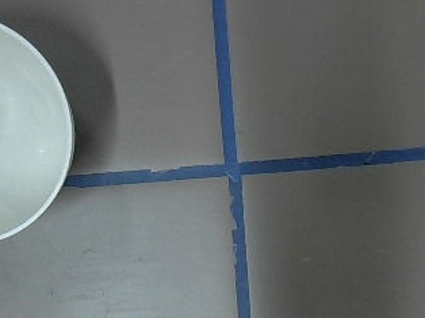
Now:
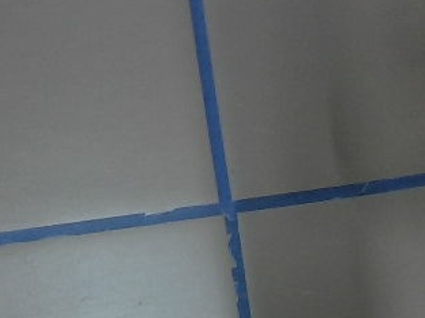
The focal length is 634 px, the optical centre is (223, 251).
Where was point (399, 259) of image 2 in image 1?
[398, 232]
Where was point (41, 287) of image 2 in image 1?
[45, 236]
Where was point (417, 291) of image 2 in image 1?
[413, 265]
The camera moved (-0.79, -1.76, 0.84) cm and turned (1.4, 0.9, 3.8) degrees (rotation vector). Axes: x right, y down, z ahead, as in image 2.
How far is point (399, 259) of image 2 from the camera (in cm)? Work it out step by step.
Same point in image 1: (398, 232)
Lens distortion: small
With the camera's turn undone = (398, 232) rotated by (-1.4, -0.9, -3.8) degrees = (386, 236)
Shift in y = 236 - 259 = -23 px
Pixels from centre = 236 - 251 = -15 px
Depth = (focal length * move down - pixels from centre * move ahead) / shift = (634 * (-1.76) - (-15) * 0.84) / (-23) = (-1115.84 - (-12.6)) / (-23) = -1103.24 / (-23) = 48.0 cm
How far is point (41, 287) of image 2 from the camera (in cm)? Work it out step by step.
Same point in image 1: (45, 236)
Lens distortion: small
With the camera's turn undone = (45, 236) rotated by (-1.4, -0.9, -3.8) degrees = (34, 264)
Shift in y = 264 - 287 = -23 px
Pixels from centre = 264 - 251 = 13 px
Depth = (focal length * move down - pixels from centre * move ahead) / shift = (634 * (-1.76) - 13 * 0.84) / (-23) = (-1115.84 - 10.92) / (-23) = -1126.76 / (-23) = 49.0 cm
